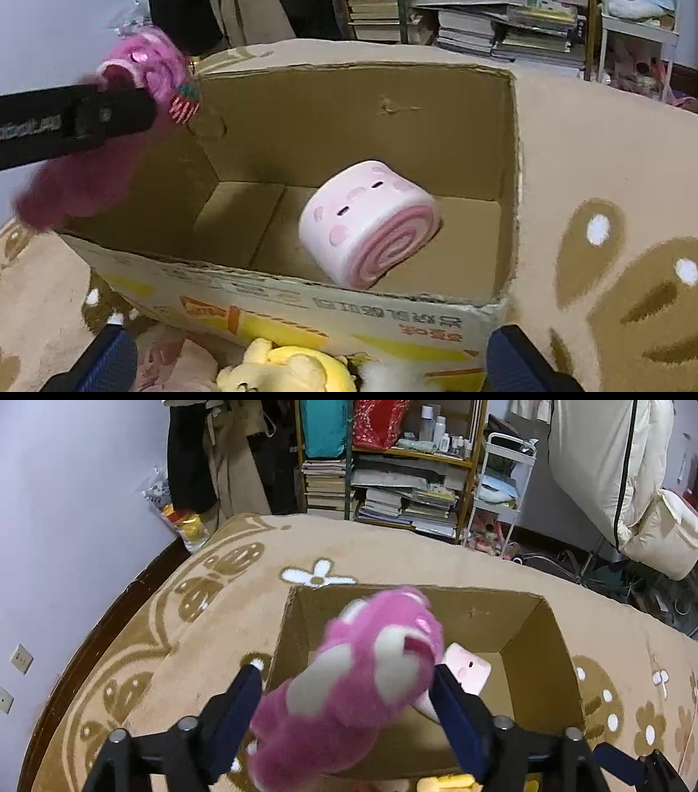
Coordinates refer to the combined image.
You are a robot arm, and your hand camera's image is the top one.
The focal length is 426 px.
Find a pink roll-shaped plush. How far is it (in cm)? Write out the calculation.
Pixel: (369, 233)
Endpoints: (314, 261), (414, 183)
Apparent size = sqrt((414 - 314)^2 + (261 - 183)^2) = 127 px
Real size ≈ 7.5 cm
Depth = focal length * real size / apparent size = 426 * 7.5 / 127 = 25.2 cm
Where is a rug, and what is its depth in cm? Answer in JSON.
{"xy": [658, 233], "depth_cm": 22.7}
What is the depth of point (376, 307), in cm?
14.7
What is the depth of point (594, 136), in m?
0.311
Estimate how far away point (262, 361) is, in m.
0.210
